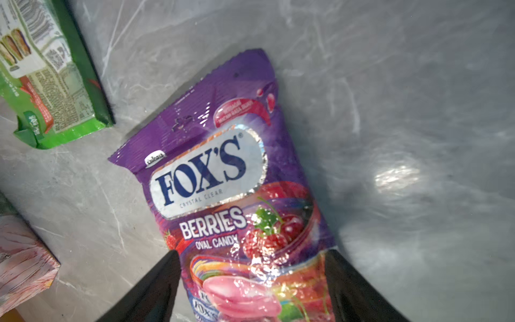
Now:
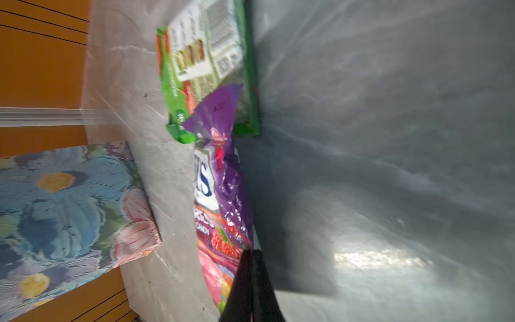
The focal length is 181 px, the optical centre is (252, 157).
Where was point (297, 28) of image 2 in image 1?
[114, 21]
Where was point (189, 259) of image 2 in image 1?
[95, 269]
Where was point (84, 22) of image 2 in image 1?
out of view
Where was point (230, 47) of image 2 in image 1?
[53, 39]
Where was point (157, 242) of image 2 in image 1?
[54, 267]
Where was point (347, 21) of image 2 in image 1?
[148, 18]
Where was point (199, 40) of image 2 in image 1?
[17, 30]
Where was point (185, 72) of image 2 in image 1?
[16, 66]
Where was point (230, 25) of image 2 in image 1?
[46, 16]
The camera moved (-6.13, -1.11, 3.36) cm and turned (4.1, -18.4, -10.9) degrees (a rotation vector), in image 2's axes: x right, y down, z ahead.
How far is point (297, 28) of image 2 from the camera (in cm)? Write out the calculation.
In image 1: (114, 21)
Lens distortion: small, but non-square pixels can throw off triangulation
Depth by eye ~ 11.5 cm
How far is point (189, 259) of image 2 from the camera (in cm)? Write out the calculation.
In image 1: (95, 269)
Lens distortion: small, but non-square pixels can throw off triangulation
Depth by eye ~ 26.3 cm
